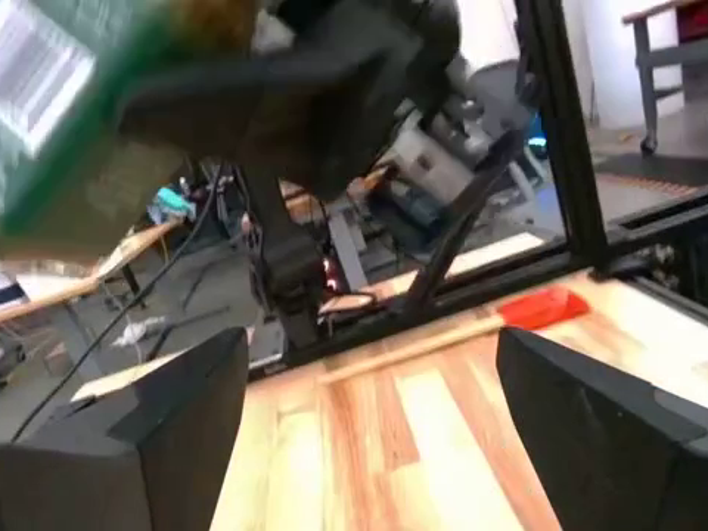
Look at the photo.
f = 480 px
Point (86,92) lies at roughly 97 millimeters from the camera.
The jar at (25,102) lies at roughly 99 millimeters from the camera.
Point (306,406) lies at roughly 510 millimeters from the camera.
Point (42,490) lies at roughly 41 millimeters from the camera.
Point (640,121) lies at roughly 3133 millimeters from the camera.
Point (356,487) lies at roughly 379 millimeters from the camera.
